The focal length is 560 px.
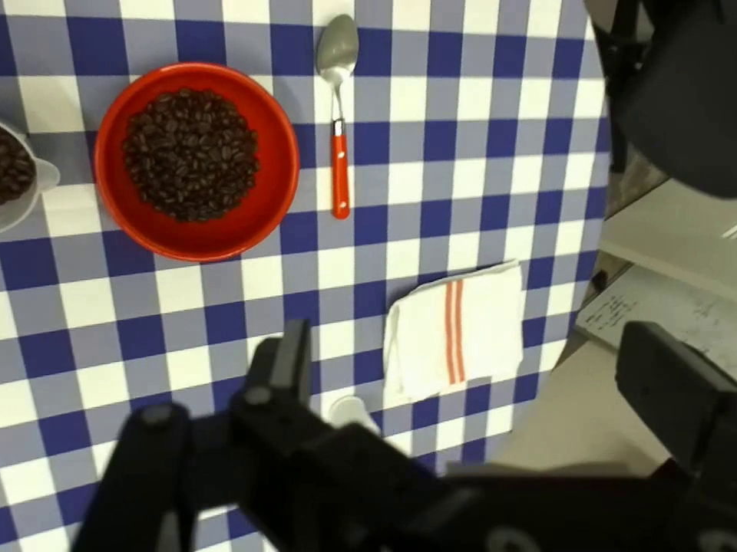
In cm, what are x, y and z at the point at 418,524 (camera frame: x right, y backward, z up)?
(0.7, -7.7, -3.4)

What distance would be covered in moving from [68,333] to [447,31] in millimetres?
456

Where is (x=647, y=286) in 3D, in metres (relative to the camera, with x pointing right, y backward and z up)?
(0.750, -1.536, -0.028)

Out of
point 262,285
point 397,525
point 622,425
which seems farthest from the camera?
point 622,425

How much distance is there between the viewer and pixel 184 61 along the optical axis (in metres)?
0.462

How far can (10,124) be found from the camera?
42.4 cm

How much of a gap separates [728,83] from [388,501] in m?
1.238

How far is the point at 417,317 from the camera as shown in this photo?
641 millimetres

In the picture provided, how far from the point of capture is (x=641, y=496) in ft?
0.307

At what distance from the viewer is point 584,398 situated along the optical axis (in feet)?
4.680

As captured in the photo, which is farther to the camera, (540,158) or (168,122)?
(540,158)

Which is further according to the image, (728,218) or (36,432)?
(728,218)

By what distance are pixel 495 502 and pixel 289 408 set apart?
0.045 m

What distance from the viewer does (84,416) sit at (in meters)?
0.531

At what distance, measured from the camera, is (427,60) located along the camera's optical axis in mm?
555

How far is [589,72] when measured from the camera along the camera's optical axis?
640mm

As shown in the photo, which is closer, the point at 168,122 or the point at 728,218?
the point at 168,122

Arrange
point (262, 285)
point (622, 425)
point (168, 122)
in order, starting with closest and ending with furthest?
point (168, 122) → point (262, 285) → point (622, 425)

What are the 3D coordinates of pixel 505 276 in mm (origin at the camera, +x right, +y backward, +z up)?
(163, -676, 0)

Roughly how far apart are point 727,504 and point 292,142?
425 mm

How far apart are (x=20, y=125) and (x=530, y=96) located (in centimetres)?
49.0

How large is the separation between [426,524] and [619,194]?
1.719 meters

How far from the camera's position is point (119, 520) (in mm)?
81
